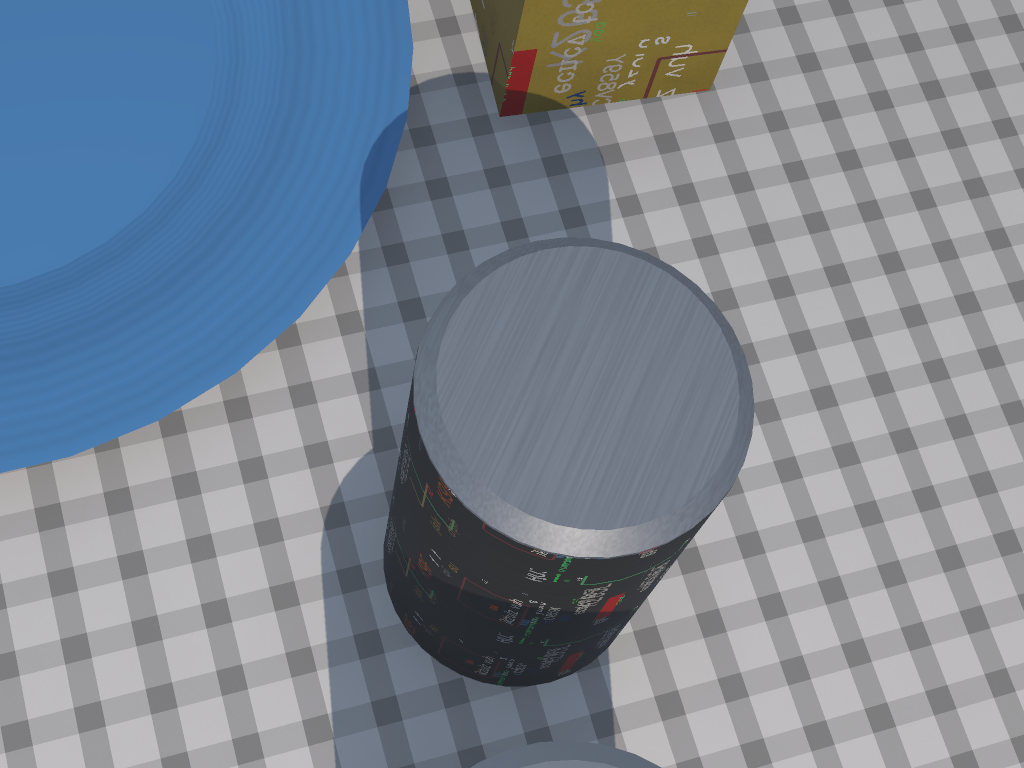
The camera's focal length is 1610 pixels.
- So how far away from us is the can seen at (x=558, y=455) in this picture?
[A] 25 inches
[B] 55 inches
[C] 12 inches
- [C] 12 inches
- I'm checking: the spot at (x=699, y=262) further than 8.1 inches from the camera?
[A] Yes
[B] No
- [A] Yes
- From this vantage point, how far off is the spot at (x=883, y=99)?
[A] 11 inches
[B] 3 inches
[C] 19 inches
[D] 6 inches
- [C] 19 inches
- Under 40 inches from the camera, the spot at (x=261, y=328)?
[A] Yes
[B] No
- [A] Yes
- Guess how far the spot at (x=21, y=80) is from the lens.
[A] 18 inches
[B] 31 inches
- [A] 18 inches
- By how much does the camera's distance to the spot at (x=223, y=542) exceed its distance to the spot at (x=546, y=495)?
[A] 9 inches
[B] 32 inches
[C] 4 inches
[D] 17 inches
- [C] 4 inches
